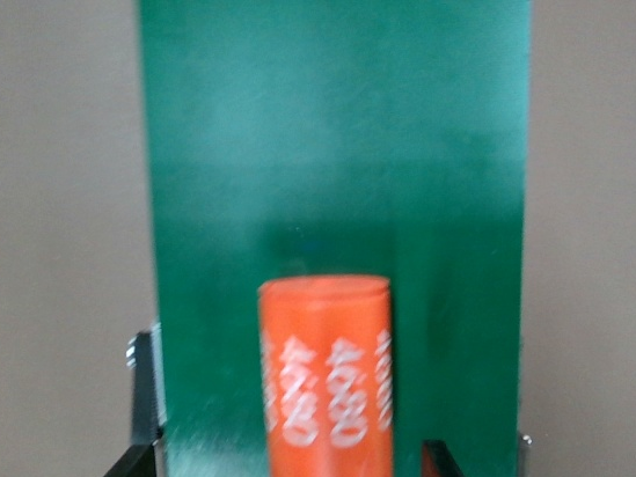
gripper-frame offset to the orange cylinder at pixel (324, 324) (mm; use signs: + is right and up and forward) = 12, 50, -13
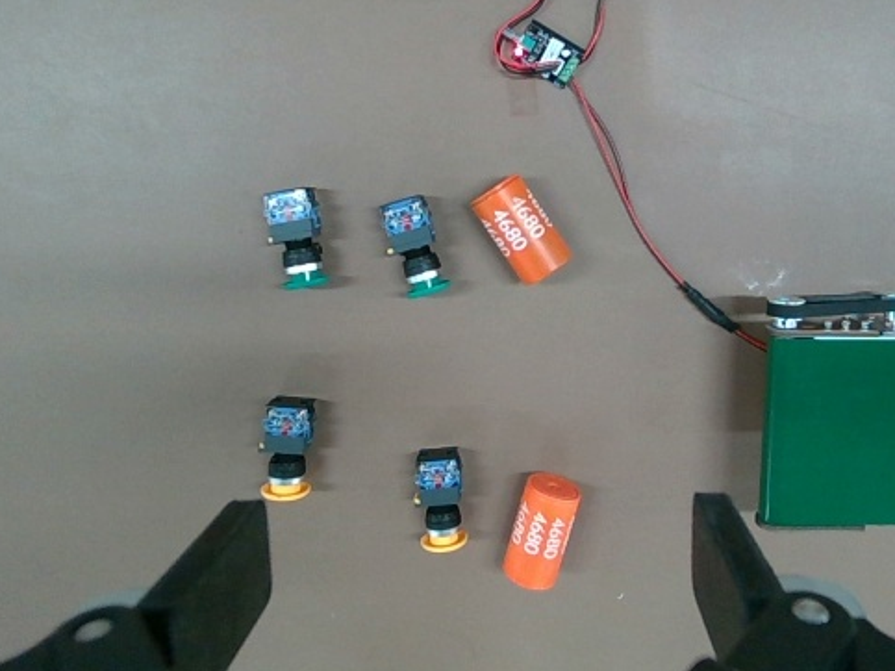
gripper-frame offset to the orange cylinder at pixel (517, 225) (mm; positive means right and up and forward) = 0, 41, 389
